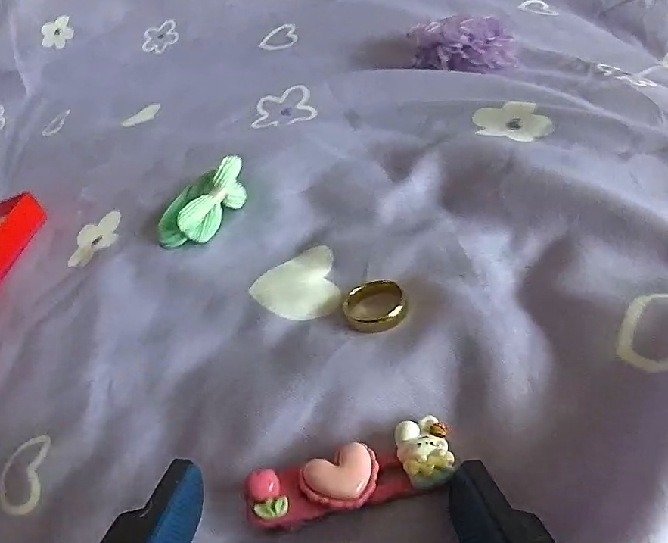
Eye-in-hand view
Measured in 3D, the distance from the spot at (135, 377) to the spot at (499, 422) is 136 mm.
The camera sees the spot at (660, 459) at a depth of 85 mm.
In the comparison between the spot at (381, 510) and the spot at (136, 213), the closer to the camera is the spot at (381, 510).
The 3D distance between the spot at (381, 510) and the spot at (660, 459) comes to 73 mm.
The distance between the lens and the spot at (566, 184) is 179 mm.
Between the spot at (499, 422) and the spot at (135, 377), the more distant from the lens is the spot at (135, 377).
